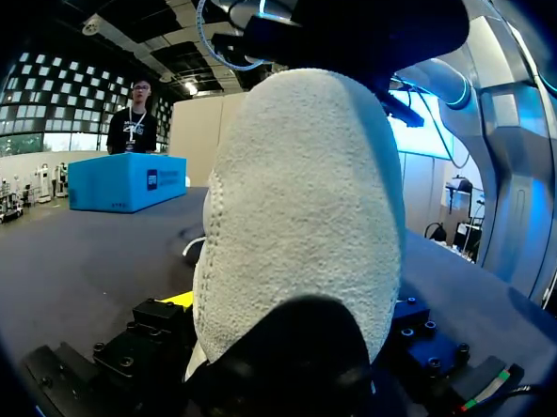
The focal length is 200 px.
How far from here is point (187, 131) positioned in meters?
2.34

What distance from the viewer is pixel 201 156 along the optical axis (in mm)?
2397

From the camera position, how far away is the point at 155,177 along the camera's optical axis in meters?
0.48

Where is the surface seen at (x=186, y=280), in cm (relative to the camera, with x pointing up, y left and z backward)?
(-6.5, 8.5, -16.1)

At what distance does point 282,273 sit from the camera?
47 millimetres

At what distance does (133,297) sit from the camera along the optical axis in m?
0.12

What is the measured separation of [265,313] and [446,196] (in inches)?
126.79

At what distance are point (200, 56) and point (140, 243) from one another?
574.2 cm

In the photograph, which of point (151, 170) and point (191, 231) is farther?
point (151, 170)

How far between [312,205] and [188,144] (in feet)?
9.06

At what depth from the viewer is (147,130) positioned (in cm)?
133.3

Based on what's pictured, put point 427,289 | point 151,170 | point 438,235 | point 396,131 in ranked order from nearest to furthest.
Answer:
point 427,289 → point 151,170 → point 396,131 → point 438,235

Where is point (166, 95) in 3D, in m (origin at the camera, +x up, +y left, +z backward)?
(3.579, 3.522, -4.760)

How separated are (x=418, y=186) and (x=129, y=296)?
276.9cm

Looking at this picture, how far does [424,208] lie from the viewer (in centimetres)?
212.4

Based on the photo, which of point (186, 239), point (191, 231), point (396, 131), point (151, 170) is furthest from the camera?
point (396, 131)

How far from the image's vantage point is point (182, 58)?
3768 millimetres

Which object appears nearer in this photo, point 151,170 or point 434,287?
point 434,287

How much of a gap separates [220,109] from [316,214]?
266.3cm

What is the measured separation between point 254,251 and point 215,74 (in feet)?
19.88

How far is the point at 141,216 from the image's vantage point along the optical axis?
35.5cm

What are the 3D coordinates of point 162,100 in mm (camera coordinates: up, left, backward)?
(3374, 3608, -4744)

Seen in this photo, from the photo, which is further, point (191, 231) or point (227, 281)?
point (191, 231)
